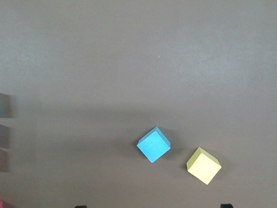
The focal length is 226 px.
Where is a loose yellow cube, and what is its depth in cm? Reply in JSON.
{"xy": [204, 166], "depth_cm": 56.3}
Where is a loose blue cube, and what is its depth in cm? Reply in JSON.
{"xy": [153, 145], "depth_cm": 55.5}
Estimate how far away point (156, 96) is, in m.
0.59
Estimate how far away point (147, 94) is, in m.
0.59
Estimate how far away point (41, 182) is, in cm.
63.9
